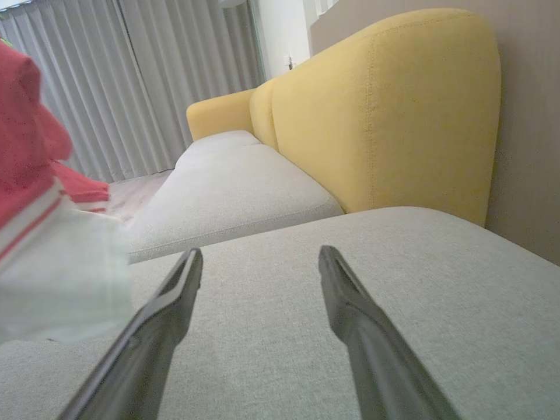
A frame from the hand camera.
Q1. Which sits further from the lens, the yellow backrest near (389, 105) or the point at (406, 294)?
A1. the yellow backrest near (389, 105)

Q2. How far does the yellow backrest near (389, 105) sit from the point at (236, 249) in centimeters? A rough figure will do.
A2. around 40 cm

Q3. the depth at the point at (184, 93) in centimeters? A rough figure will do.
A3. around 342 cm

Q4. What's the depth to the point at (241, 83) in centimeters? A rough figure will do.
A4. around 353 cm

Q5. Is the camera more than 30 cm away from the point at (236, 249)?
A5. yes

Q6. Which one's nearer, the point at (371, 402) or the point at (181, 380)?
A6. the point at (371, 402)

